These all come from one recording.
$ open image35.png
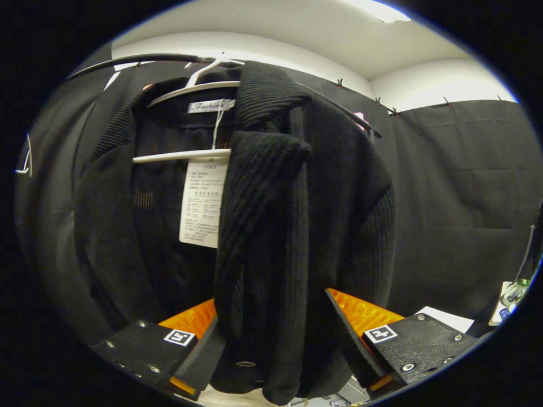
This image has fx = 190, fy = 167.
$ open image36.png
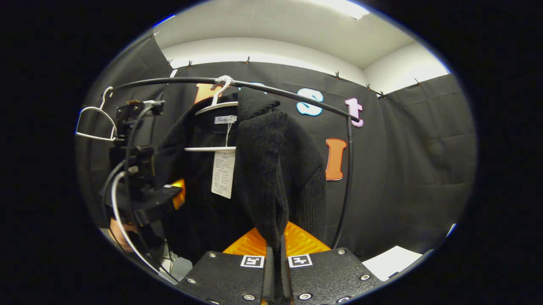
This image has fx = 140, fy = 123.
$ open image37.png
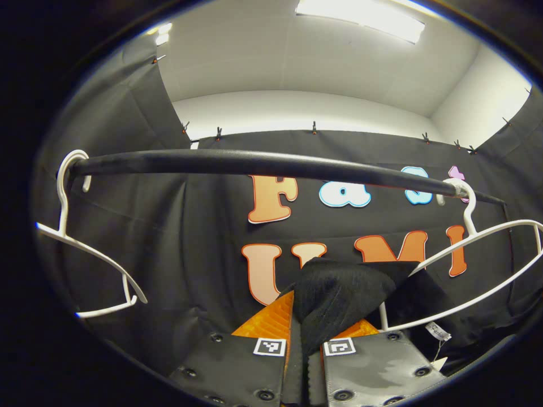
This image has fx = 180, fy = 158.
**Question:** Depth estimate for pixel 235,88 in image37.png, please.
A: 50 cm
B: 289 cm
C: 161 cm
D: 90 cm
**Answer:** C: 161 cm

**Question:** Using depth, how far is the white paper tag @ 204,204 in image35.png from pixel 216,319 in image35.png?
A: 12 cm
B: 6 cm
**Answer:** A: 12 cm

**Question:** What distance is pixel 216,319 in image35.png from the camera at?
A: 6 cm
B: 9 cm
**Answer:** B: 9 cm

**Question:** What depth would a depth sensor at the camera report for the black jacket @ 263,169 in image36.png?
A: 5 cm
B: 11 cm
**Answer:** B: 11 cm

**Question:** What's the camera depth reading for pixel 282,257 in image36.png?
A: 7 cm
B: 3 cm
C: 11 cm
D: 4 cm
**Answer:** A: 7 cm

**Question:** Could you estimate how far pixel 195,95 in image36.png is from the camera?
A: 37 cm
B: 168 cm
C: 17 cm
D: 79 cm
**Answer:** D: 79 cm

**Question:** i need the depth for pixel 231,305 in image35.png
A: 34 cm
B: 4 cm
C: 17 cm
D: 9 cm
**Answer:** D: 9 cm

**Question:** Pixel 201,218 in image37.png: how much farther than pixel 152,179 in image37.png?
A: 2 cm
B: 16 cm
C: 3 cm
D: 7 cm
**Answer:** B: 16 cm

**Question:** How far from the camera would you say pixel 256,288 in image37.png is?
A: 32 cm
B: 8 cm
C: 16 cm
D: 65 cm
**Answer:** D: 65 cm

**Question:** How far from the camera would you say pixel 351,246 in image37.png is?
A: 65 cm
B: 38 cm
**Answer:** A: 65 cm

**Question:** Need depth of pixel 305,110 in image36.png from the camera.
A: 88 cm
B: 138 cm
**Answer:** A: 88 cm

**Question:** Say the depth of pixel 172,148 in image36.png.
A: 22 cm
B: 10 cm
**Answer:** A: 22 cm

